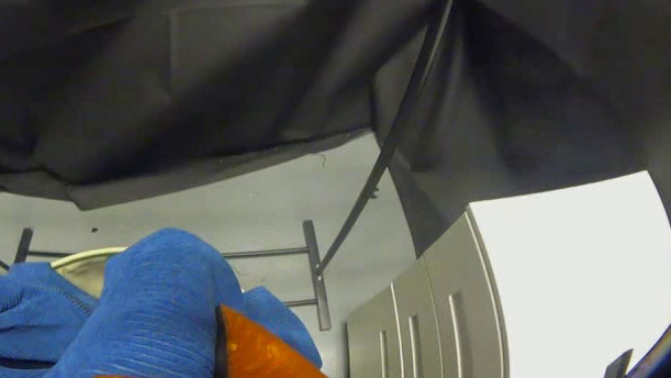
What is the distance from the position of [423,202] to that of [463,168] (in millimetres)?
190

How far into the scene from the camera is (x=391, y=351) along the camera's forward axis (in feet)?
1.834

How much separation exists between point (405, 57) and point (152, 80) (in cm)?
72.4

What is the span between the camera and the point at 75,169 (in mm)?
780

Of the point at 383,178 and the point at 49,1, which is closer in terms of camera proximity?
the point at 49,1

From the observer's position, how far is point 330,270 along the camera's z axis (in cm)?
93.5

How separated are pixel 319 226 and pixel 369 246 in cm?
16.2

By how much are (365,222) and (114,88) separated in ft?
2.624

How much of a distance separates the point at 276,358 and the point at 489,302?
1.014 feet

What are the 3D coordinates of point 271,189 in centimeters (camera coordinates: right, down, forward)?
(-18.9, 0.2, 103.5)

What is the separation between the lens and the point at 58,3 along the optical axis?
43.9 centimetres

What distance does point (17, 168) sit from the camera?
27.17 inches

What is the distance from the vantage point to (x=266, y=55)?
785mm

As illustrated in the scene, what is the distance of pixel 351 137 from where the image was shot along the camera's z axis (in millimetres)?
1181

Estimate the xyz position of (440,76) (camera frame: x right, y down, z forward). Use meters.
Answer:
(0.341, -0.360, 0.986)

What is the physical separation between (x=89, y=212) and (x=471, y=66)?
1193mm

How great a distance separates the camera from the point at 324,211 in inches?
40.69

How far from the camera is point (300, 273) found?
0.911 m

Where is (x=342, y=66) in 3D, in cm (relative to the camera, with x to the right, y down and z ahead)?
(3.5, -37.5, 92.4)

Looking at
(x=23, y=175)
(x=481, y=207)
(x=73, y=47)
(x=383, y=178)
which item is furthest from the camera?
(x=383, y=178)

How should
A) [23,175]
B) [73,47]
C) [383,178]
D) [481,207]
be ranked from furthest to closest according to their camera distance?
[383,178] > [23,175] > [73,47] > [481,207]

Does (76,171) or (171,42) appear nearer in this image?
(171,42)

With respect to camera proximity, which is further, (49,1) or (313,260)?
(313,260)
